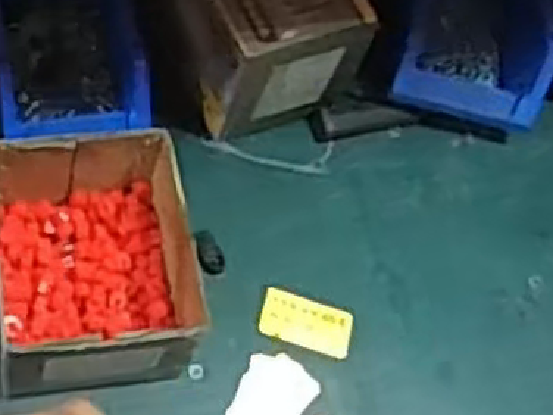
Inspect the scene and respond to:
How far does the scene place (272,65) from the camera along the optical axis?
0.775 meters

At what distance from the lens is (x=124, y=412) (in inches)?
29.47

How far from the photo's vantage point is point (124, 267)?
766mm

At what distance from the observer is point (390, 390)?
811 mm

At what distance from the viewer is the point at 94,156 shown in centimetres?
74.6

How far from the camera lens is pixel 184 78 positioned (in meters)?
0.858

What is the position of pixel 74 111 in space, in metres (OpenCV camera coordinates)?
(-0.161, -0.076, 0.830)

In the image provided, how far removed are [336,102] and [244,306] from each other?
0.197m

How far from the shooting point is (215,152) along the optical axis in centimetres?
85.2

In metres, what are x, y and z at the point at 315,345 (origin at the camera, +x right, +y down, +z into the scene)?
(0.025, 0.099, 0.806)

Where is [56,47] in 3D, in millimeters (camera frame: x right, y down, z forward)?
(-177, -129, 836)

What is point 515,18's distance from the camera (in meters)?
0.924

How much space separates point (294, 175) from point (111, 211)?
6.31 inches

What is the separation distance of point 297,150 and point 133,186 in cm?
15.1

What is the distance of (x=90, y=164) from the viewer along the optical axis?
0.751 meters
